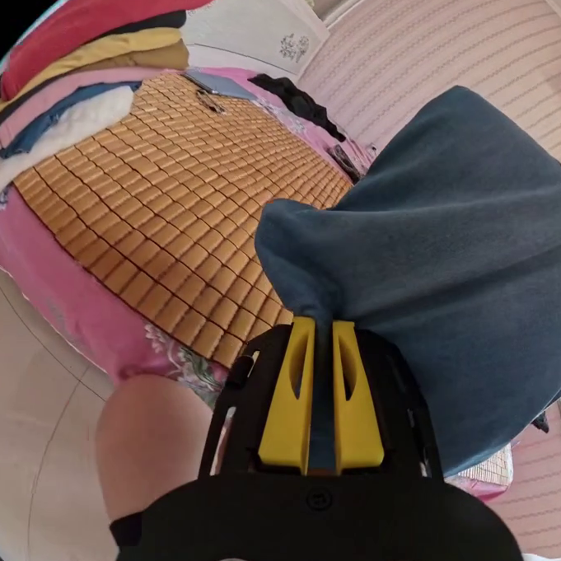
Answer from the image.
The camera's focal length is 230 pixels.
The distance from the camera to the spot at <212, 229> is 0.321 meters.
The distance from the camera to the spot at <240, 327> is 0.262 meters.
The distance from the camera to the spot at <147, 206> is 0.283 meters.
The distance from the camera to the spot at <231, 231> is 0.340 meters.
